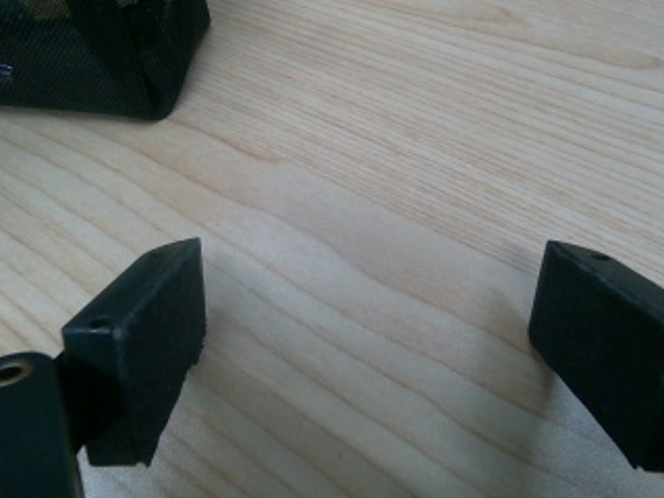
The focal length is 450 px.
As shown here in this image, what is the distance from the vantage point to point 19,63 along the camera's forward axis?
0.384 ft

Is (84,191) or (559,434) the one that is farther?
(84,191)

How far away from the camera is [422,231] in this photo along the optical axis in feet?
0.374

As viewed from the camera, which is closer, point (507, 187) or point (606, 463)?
point (606, 463)

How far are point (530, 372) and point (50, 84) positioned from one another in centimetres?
14.3

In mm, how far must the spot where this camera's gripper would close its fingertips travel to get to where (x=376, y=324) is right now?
14

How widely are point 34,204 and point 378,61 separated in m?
0.109

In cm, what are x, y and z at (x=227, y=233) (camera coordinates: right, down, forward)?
(-2.6, -0.4, 11.3)

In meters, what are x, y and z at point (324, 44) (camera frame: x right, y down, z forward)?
(-0.002, -0.067, 0.148)

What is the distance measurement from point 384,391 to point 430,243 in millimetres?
38

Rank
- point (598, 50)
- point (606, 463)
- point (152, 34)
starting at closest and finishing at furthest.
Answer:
point (606, 463) → point (152, 34) → point (598, 50)

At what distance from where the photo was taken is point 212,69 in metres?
0.142

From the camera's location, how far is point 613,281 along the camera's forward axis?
6.8 cm

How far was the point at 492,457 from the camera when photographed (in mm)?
89

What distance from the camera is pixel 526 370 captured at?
0.098 m

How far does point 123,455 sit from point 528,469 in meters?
0.074

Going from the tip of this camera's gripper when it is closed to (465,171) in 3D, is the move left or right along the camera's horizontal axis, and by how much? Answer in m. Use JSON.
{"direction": "right", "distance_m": 0.030}

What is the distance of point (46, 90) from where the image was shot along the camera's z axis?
124 millimetres

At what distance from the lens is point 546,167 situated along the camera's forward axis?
0.124 m

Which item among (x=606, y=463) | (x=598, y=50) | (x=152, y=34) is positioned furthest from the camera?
(x=598, y=50)

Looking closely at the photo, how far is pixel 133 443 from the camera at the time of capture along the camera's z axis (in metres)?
0.060

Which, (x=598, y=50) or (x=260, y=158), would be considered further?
(x=598, y=50)

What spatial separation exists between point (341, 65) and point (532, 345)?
0.099 meters

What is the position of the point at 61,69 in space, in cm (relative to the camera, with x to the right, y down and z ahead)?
(-7.2, -4.8, 11.7)

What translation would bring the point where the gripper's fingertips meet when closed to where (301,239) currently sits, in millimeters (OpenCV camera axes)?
(-14, -11, 0)

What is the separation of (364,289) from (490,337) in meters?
0.030

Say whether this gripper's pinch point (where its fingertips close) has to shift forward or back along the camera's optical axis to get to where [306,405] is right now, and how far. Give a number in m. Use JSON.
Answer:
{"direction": "back", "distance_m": 0.019}
